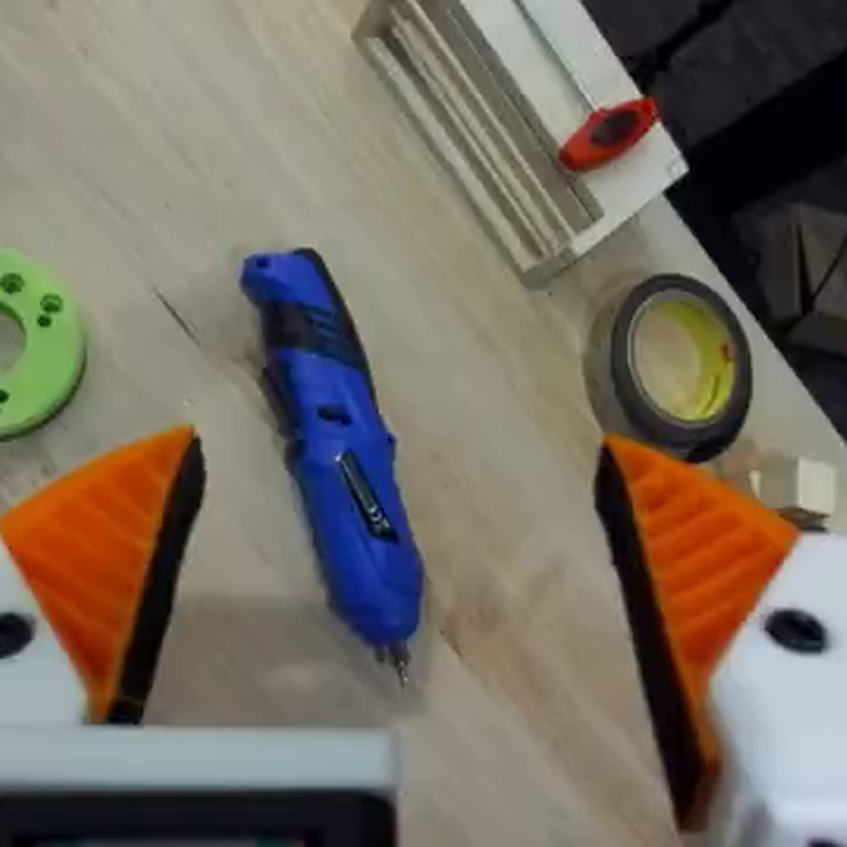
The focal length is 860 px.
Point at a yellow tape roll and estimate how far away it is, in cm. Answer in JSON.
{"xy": [676, 361], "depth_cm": 54.7}
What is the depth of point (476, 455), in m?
0.489
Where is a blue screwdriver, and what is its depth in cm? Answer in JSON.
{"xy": [335, 474], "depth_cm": 41.4}
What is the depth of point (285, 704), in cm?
42.6
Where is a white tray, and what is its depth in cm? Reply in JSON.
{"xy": [511, 118], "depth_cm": 48.6}
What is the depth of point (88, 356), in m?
0.420
